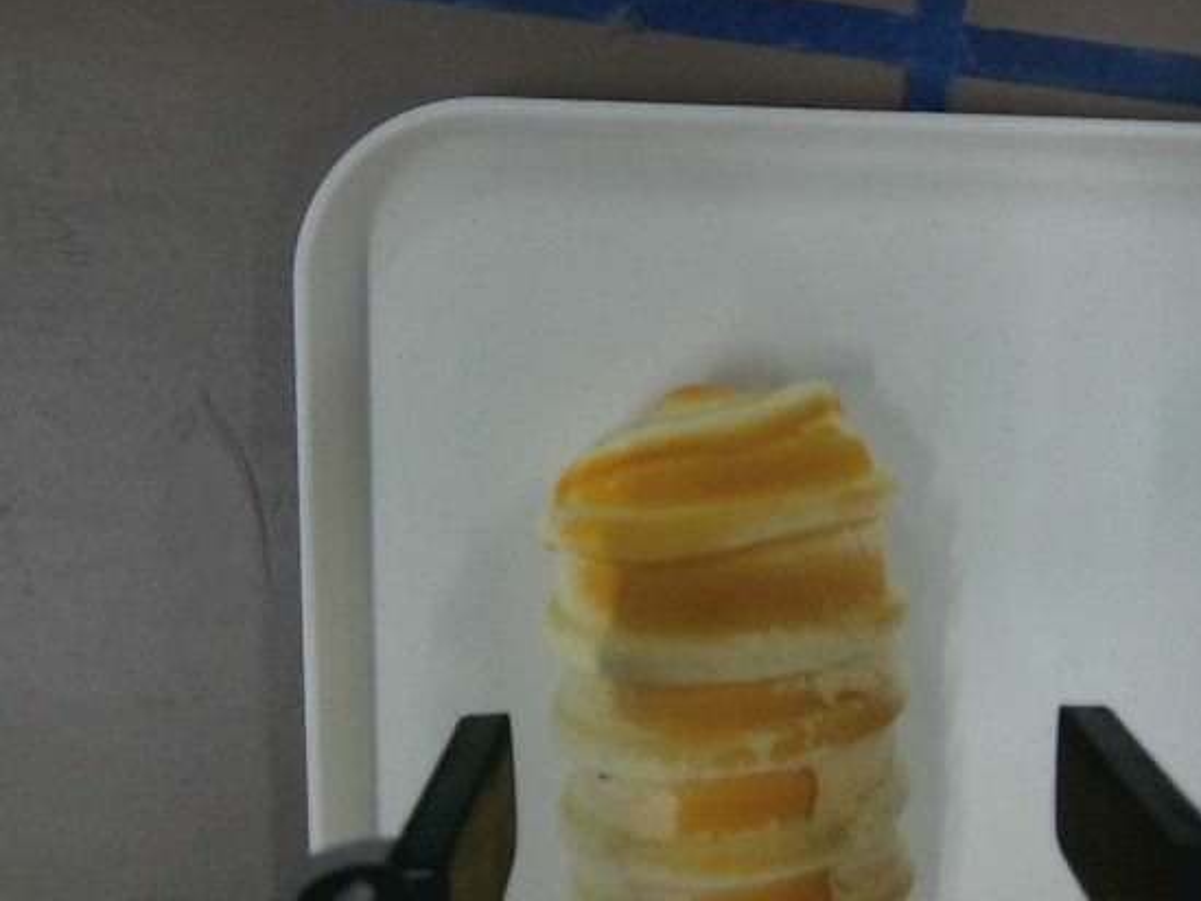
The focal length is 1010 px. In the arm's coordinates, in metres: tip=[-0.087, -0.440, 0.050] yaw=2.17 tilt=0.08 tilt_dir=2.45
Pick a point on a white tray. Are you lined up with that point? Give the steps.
White tray: at (1110, 337)
Spot straight below the gripper: (770, 716)
Offset right in the image ≈ 0.076 m
Offset up in the image ≈ 0.062 m
Image right, in the arm's axes = (cos(yaw), sin(yaw)) = (cos(2.17), sin(2.17)) = (-0.564, 0.826)
Image up, in the arm's axes = (-sin(yaw), cos(yaw)) = (-0.826, -0.564)
Move = offset right * image right + offset up * image up = 0.076 * (-0.564, 0.826) + 0.062 * (-0.826, -0.564) = (-0.094, 0.028) m
New position = tip + move = (-0.087, -0.440) + (-0.094, 0.028) = (-0.181, -0.412) m
Length of the move = sqrt((-0.094)^2 + 0.028^2) = 0.098 m
Lined up (within 0.02 m)? 0.098 >= 0.02, so no
